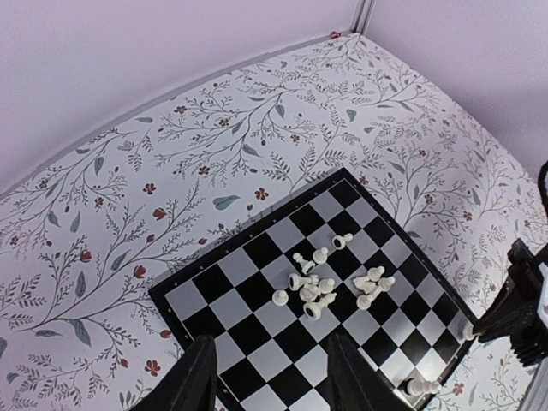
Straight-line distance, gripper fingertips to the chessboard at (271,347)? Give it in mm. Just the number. 185
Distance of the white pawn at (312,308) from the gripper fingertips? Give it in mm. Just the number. 179
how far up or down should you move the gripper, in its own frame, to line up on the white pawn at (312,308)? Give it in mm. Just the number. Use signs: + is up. -116
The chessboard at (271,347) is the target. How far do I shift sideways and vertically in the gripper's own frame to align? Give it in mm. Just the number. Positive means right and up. (-1, -149)
